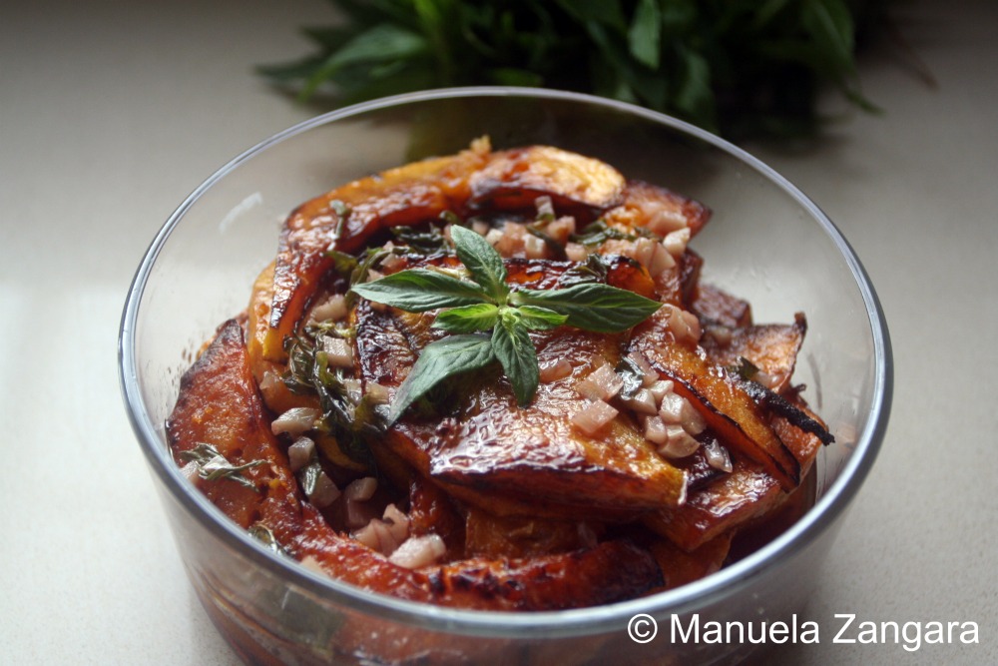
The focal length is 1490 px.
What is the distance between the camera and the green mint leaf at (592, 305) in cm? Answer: 32.3 cm
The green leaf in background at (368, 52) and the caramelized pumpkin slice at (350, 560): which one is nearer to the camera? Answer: the caramelized pumpkin slice
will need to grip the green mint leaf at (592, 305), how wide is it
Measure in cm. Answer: 1.0 cm
